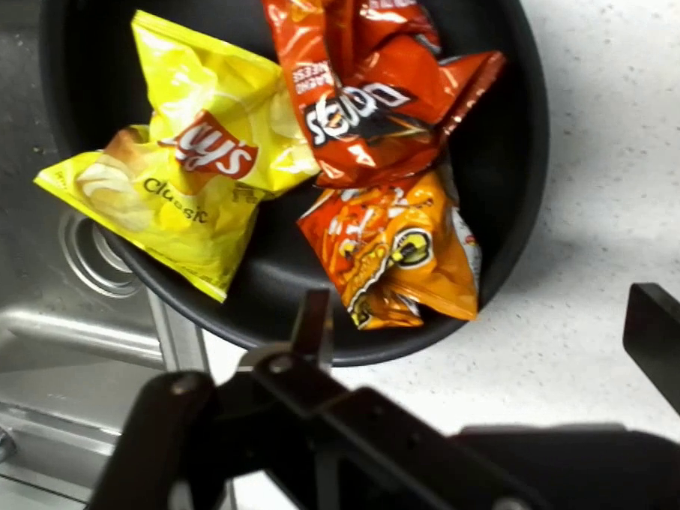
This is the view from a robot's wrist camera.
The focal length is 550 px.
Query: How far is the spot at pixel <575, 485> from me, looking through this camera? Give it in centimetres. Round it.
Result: 8
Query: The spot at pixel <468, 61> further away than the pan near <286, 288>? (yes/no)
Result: No
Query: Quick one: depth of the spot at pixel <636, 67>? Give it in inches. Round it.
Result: 10
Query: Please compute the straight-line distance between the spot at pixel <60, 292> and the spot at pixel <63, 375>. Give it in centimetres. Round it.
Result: 10
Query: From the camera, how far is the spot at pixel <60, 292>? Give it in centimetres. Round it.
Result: 66
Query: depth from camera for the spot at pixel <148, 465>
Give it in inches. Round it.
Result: 4
